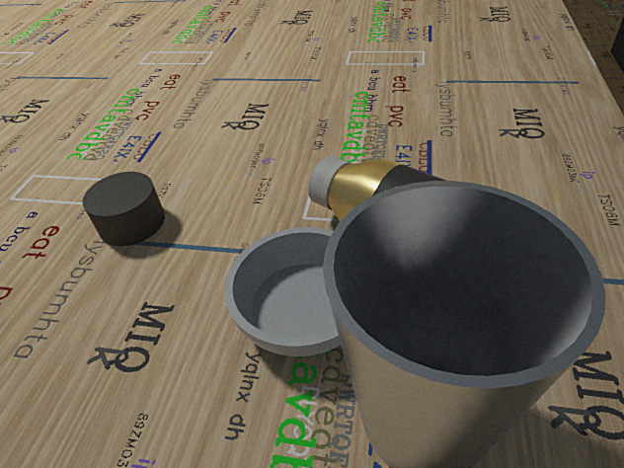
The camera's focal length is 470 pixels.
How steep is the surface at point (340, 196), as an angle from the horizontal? 64°
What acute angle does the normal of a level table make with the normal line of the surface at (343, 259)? 83°
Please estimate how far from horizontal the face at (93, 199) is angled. 0°
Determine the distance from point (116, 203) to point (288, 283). 118 mm
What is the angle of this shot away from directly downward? 46°
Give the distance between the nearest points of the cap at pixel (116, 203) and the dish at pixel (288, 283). 79 mm
